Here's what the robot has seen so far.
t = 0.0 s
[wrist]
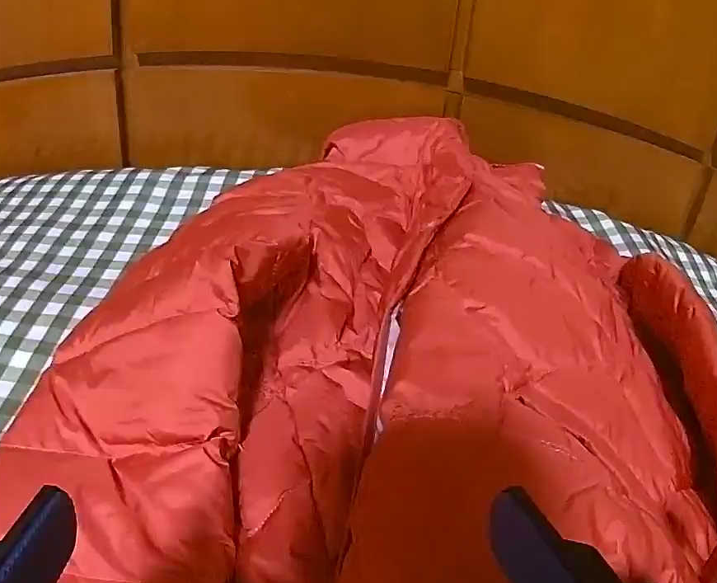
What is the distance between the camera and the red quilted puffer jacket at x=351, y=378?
0.287 m

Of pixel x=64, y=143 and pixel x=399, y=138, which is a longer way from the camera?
pixel x=64, y=143

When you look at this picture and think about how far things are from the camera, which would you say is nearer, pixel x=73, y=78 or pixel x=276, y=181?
pixel x=276, y=181

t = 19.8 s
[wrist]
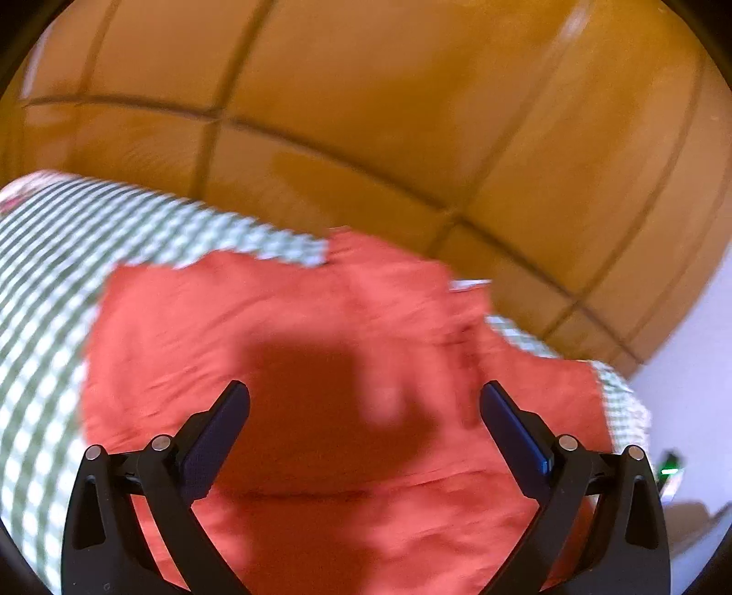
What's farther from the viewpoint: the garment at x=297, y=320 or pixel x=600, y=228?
pixel x=600, y=228

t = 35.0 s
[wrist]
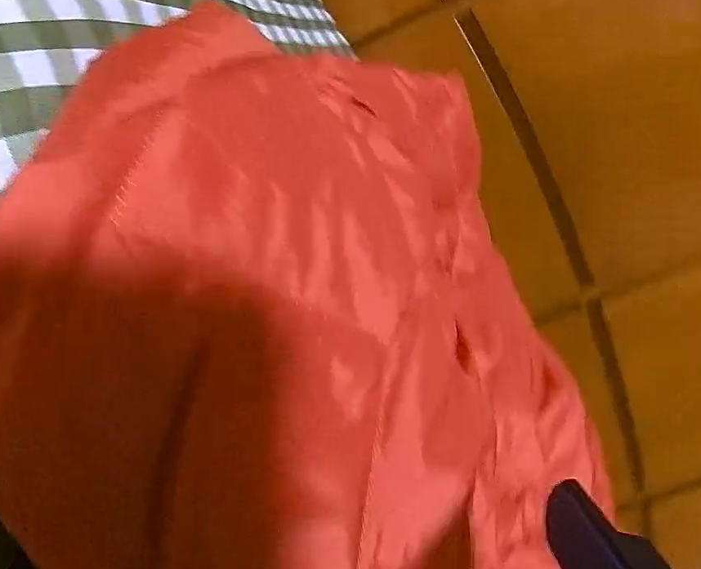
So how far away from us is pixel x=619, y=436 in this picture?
0.663 m

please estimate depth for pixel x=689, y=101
0.463 m

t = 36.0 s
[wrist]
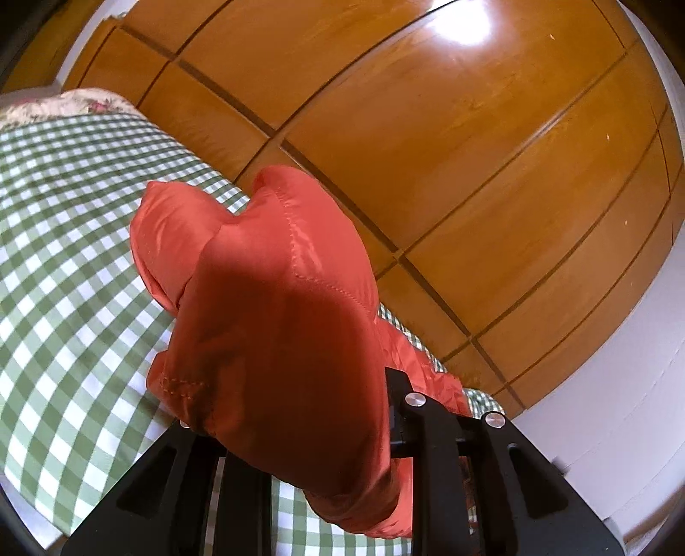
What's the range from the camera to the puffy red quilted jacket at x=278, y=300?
0.054 m

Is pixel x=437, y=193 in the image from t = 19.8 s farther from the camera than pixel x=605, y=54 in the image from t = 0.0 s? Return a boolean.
false

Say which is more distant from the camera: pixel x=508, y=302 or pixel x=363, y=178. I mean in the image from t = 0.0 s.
pixel x=363, y=178

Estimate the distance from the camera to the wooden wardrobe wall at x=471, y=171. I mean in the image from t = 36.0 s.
0.514 m

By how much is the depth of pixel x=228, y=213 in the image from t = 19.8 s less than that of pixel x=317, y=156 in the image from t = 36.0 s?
0.132 m

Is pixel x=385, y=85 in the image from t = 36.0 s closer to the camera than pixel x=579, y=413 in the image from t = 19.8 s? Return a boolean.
false

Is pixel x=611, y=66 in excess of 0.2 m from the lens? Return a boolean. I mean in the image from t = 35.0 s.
true

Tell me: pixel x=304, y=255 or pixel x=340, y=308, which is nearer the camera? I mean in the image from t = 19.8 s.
pixel x=340, y=308

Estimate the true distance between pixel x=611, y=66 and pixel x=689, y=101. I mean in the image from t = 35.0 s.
0.105 m

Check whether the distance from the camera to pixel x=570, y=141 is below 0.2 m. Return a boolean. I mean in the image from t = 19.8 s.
false

